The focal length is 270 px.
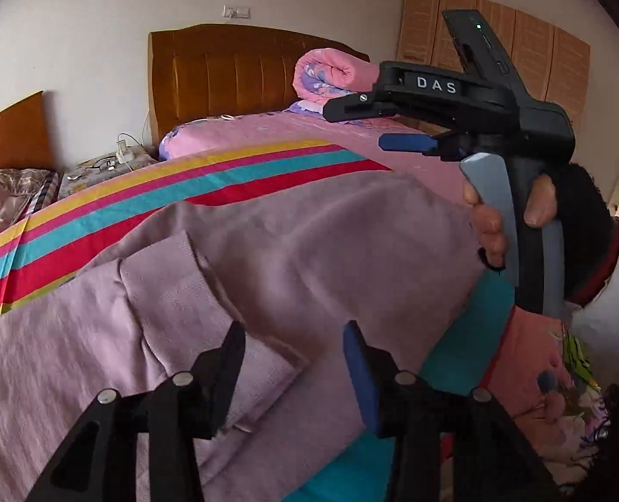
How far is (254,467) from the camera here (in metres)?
0.119

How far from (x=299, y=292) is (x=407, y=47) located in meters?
2.974

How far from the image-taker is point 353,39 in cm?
174.7

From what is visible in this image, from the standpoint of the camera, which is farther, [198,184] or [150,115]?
[150,115]

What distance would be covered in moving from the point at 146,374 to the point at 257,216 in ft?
0.707

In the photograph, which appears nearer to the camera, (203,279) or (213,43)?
(203,279)

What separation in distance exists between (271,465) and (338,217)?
27.3 cm

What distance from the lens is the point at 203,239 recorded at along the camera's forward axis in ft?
0.879

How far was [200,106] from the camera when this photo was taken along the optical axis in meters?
1.202

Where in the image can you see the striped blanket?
(219,182)

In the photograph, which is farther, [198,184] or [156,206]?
[198,184]

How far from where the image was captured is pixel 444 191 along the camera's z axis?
2.476 ft

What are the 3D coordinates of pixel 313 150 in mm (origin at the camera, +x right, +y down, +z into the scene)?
(10, -224, 567)

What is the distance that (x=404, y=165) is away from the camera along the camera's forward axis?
2.932 ft

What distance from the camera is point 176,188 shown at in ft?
1.214

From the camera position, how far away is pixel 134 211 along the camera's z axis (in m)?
0.310

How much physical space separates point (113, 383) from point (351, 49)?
2.396m

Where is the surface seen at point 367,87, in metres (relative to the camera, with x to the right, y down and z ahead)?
(0.331, -0.916, 1.266)
